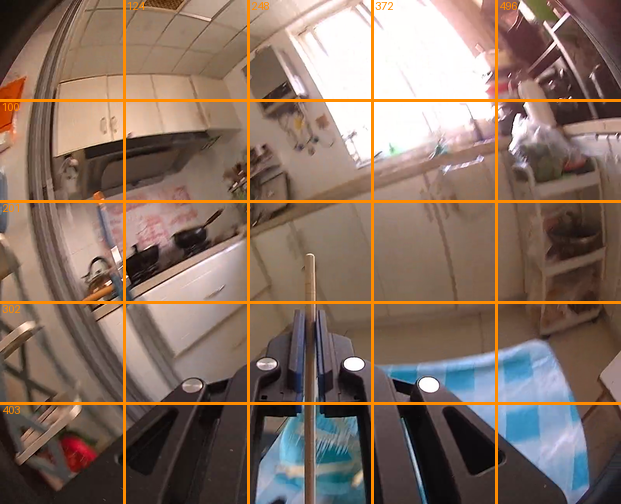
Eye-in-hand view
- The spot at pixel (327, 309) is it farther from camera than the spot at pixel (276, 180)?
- no
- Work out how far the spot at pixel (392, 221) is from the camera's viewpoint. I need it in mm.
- roughly 1013 mm
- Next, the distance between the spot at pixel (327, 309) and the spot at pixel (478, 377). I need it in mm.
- roughly 1132 mm
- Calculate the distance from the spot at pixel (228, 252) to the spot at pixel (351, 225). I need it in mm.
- roughly 699 mm
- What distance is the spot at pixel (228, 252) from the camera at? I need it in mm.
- roughly 1314 mm
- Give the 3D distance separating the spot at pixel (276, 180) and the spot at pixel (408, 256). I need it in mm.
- roughly 1181 mm
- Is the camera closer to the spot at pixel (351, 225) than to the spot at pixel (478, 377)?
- no
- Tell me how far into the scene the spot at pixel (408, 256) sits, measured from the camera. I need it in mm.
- roughly 1033 mm
